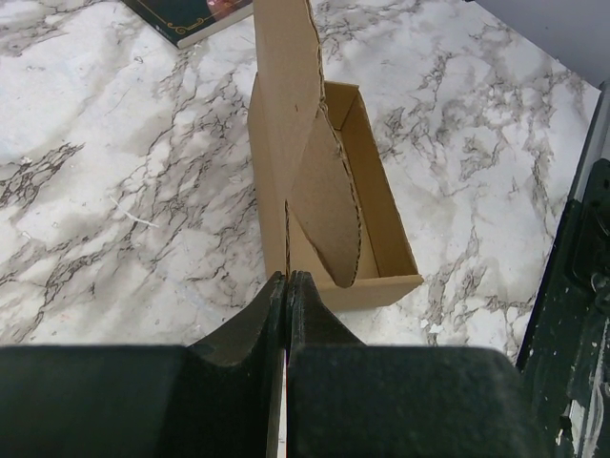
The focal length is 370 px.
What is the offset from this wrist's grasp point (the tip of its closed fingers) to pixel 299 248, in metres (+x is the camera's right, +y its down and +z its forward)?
(0.001, -0.008, 0.131)

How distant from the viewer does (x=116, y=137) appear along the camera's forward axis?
290 mm

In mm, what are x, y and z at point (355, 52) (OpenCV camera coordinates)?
(52, -203, 418)

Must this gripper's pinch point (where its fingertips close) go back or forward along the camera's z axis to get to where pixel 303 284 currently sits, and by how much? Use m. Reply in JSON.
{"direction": "back", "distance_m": 0.024}

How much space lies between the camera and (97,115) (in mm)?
294

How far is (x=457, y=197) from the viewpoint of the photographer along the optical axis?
1.203 feet

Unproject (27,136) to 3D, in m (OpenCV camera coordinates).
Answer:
(-0.206, -0.071, 0.271)

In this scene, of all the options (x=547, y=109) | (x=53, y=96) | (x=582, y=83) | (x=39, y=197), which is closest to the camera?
(x=39, y=197)

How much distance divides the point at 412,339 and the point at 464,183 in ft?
0.584

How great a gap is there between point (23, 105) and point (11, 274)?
0.445ft

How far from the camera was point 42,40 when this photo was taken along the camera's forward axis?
30.9 cm

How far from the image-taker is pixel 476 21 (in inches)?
20.73

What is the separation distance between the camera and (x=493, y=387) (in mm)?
31

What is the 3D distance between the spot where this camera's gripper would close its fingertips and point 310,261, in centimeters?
12.9

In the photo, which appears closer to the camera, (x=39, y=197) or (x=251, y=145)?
(x=39, y=197)

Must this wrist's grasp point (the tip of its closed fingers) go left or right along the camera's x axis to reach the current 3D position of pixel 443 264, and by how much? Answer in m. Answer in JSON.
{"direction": "right", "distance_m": 0.126}

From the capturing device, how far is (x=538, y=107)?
0.477 metres

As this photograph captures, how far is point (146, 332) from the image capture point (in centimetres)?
23.8

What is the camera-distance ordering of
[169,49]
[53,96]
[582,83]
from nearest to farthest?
[53,96] < [169,49] < [582,83]

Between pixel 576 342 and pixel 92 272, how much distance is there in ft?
1.309

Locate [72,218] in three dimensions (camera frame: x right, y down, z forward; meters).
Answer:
(-0.162, -0.010, 0.255)

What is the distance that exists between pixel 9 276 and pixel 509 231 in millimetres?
410

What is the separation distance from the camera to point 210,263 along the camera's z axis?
0.883ft

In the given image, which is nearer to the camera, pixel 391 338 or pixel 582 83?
pixel 391 338

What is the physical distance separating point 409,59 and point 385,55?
1.28 inches

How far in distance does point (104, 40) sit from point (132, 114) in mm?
85
